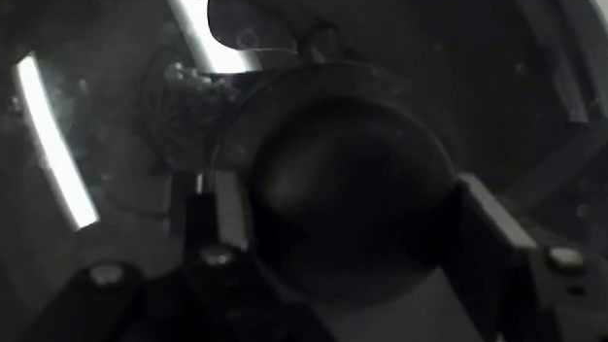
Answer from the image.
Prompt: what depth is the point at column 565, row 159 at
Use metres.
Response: 0.224 metres

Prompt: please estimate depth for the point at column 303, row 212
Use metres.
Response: 0.153 metres

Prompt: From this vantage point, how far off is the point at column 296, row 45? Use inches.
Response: 8.1 inches

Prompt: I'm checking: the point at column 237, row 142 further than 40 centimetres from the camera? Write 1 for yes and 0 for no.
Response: 0

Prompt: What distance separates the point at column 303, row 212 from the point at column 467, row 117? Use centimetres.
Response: 8.4 centimetres

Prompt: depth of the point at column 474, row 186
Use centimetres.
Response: 16.4 centimetres

